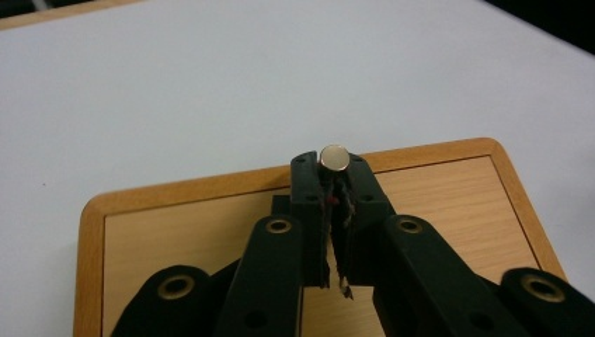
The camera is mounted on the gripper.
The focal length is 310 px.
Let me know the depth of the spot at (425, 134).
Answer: Approx. 21.7cm.
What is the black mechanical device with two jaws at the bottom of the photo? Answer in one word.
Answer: Gripper
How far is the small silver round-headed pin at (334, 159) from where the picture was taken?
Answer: Approx. 9.6cm.
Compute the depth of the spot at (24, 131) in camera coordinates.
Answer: Approx. 18.5cm.
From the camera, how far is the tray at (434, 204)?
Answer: Approx. 10.7cm.
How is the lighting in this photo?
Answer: The lighting is rather dim, and the white surface looks greyish.
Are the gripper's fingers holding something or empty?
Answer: They are holding a small, shiny, round-ended metal piece.
